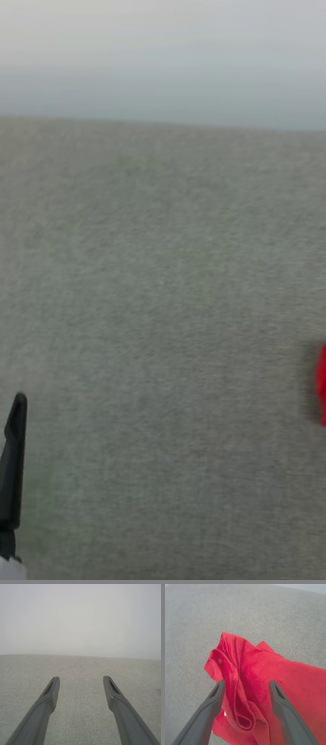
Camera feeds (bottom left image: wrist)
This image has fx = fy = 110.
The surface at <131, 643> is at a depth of 25.7 inches.
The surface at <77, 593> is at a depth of 19.2 inches.
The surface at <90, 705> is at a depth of 9.3 inches.
